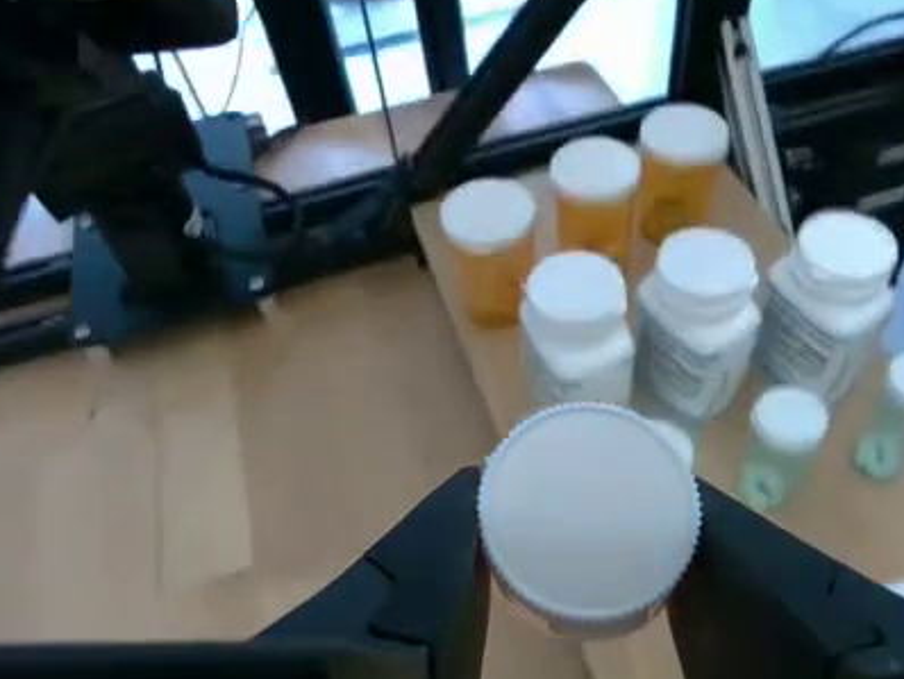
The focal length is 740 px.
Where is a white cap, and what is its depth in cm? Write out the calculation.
Position in the image: (587, 487)
Edge pixels: (507, 437), (666, 596)
Span in pixels = √((666 − 507)² + (596 − 437)²) = 225 px
Actual span ≈ 2.6 cm
Depth = focal length × actual span ÷ span in pixels = 740 × 2.6 ÷ 225 = 8.6 cm
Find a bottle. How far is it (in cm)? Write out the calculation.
Position in the image: (830, 305)
Edge pixels: (771, 277), (884, 324)
Span in pixels = √((884 − 771)² + (324 − 277)²) = 122 px
Actual span ≈ 5.0 cm
Depth = focal length × actual span ÷ span in pixels = 740 × 5.0 ÷ 122 = 30.3 cm
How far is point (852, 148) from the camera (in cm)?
55.0
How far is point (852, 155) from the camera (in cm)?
55.3
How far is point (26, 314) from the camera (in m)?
0.467
